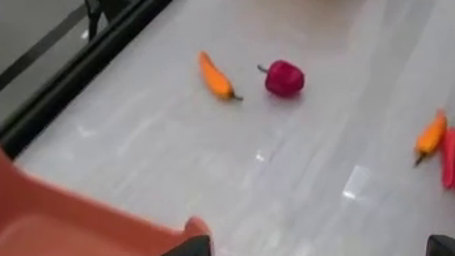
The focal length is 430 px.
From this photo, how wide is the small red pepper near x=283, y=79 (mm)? Approximately 34 mm.
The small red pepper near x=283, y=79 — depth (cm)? Approximately 38.3 cm.
